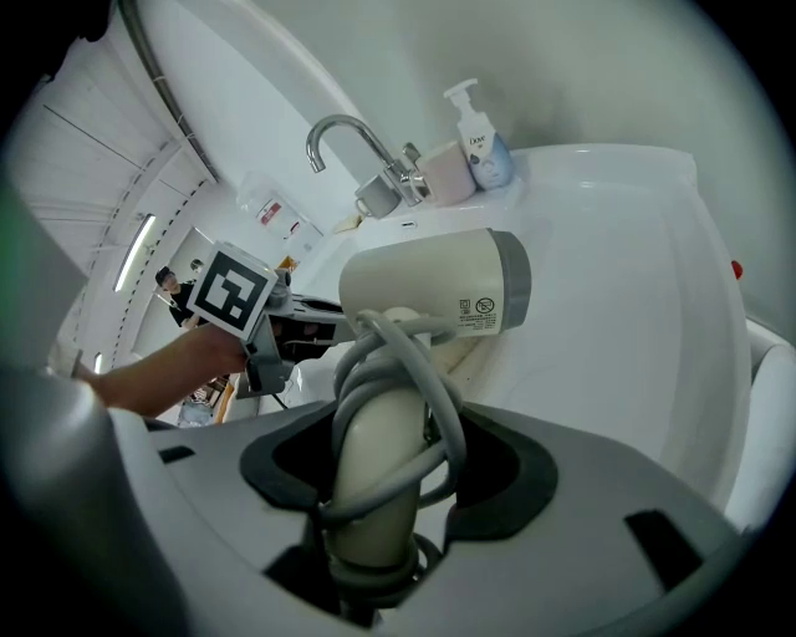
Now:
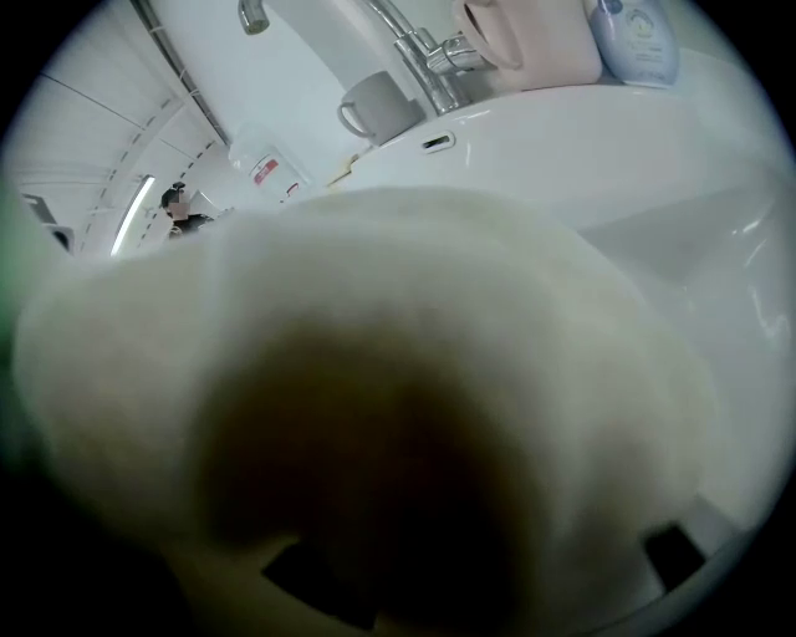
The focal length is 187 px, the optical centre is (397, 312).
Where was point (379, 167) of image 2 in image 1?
[378, 230]
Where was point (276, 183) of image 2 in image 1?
[280, 223]
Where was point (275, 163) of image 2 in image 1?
[278, 206]
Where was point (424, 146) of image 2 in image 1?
[402, 225]
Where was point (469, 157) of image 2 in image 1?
[423, 233]
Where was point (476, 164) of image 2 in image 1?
[427, 236]
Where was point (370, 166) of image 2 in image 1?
[371, 228]
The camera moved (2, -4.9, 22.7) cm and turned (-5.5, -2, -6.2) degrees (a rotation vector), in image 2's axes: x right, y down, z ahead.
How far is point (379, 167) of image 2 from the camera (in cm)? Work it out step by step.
Same point in image 1: (378, 230)
Lens distortion: too large to triangulate
Depth by eye ~ 26.1 cm
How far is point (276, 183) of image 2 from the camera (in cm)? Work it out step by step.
Same point in image 1: (280, 223)
Lens distortion: too large to triangulate
Depth by eye ~ 96.8 cm
